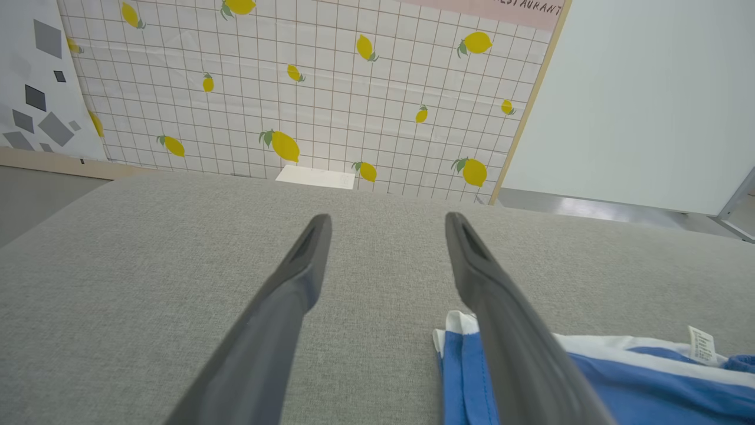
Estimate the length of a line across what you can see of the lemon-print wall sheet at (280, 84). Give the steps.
Physical size ≈ 121.1 cm
Opposite edges: (74, 62), (522, 111)
Apparent size = √((522 - 74)² + (111 - 62)²) = 451 px
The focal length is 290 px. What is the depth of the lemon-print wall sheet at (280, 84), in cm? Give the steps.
Depth = focal length × physical size / apparent size = 290 × 121.1 / 451 = 77.9 cm
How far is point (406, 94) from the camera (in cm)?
77.0
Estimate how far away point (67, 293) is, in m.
0.198
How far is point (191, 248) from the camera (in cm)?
24.9
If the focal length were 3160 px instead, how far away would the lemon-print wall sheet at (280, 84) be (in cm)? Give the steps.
Depth = focal length × physical size / apparent size = 3160 × 121.1 / 451 = 848.5 cm
